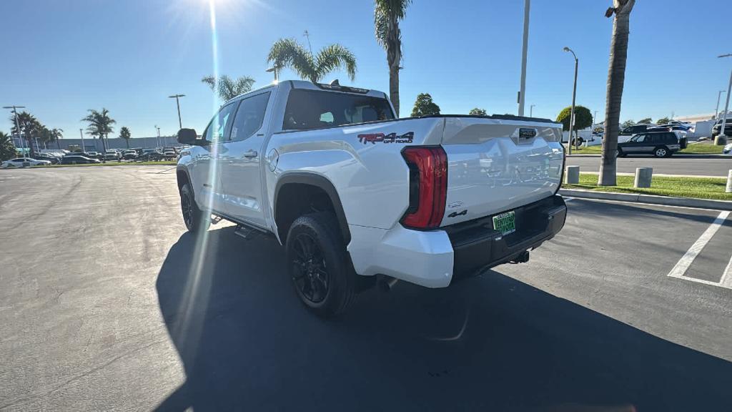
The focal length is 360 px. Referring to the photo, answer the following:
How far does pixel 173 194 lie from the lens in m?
11.3

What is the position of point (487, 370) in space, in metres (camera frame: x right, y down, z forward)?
(0.79, 1.07, 2.34)

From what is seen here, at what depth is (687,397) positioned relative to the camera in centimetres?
206

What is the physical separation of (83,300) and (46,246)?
2.86 metres

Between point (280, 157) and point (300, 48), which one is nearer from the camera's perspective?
point (280, 157)

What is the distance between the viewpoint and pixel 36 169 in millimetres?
33594

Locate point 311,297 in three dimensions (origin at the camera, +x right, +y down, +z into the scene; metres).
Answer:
(-0.47, 0.78, 3.05)

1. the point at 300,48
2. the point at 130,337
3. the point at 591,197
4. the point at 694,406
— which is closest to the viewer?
the point at 694,406

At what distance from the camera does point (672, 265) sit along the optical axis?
4.04 meters

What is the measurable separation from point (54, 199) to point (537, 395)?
13.5 m

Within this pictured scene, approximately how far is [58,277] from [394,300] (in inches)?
151

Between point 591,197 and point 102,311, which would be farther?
point 591,197

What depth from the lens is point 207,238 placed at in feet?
18.7

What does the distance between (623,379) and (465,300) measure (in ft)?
4.30

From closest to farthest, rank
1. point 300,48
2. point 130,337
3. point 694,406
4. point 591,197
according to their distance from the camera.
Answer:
point 694,406 < point 130,337 < point 591,197 < point 300,48

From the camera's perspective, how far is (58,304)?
3.41m

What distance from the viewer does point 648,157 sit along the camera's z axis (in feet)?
68.6

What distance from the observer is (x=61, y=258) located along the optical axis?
15.8 ft

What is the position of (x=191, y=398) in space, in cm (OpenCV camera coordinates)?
(-104, 114, 213)

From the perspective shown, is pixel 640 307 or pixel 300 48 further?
pixel 300 48

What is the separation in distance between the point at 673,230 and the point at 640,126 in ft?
116

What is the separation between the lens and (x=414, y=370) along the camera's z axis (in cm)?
236

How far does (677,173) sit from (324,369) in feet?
49.6
